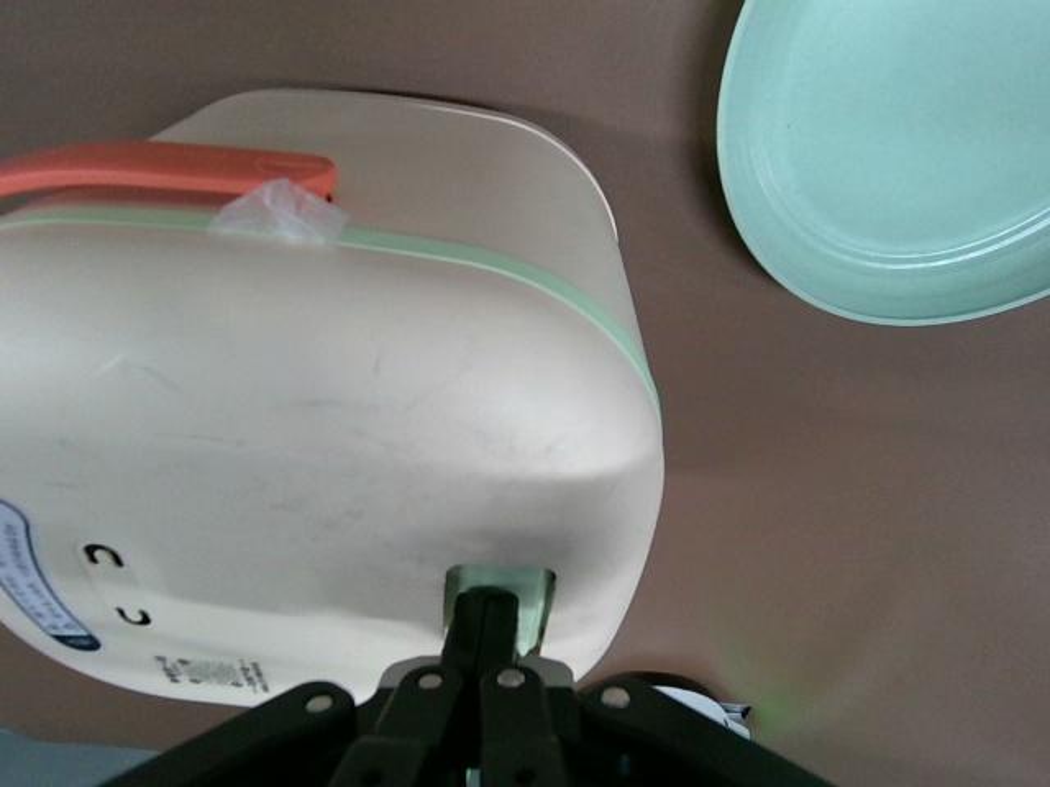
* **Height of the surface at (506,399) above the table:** 176 mm
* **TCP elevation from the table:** 184 mm
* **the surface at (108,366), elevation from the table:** 179 mm
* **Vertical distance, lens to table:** 272 mm
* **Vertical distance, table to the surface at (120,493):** 184 mm
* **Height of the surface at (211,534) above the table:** 184 mm
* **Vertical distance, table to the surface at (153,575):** 184 mm
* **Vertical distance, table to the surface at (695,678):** 0 mm
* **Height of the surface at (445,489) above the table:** 182 mm
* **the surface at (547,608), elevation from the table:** 183 mm
